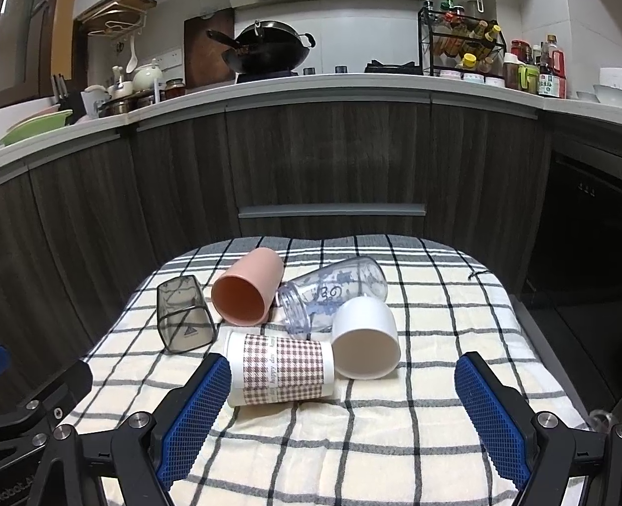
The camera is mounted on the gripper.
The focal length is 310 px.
Operator: Tell me how far into the scene the spot at pixel <299, 136> sits, measured from the camera. Tell me briefly.
Robot: It's about 84.7 cm away.
Operator: Please give distance of the spot at pixel <95, 235> from the spot at pixel <483, 95>. Tell me briefly.
Robot: Best guess: 120.5 cm.
Operator: For this image, determine the depth of the spot at pixel <472, 339>. Tell me briefly.
Robot: About 31.4 cm.
Operator: Which is closer to where the photo was taken from, the spot at pixel <391, 98> or the spot at pixel <145, 50>? Tell me briefly.
Robot: The closer one is the spot at pixel <391, 98>.
Operator: Check whether the distance from the camera to the spot at pixel <357, 286> is below 70 cm. Answer yes or no.
Robot: yes
Operator: does the spot at pixel <483, 95> sit further than 40 cm away from the lens
Answer yes or no.
Robot: yes
